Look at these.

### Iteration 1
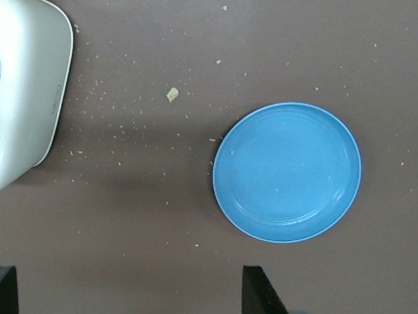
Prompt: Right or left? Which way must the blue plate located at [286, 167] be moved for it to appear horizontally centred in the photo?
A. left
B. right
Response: A.


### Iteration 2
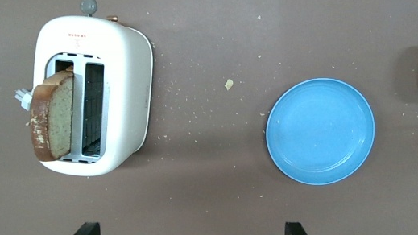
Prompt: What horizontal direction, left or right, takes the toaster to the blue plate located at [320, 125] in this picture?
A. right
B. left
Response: A.

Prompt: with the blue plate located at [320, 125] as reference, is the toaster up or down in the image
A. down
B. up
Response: B.

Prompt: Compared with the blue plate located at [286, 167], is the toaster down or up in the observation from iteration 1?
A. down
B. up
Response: B.

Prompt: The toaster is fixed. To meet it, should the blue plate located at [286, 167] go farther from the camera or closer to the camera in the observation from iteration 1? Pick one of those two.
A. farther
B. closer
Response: B.

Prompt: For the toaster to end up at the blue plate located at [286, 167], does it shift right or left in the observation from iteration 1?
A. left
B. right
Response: B.

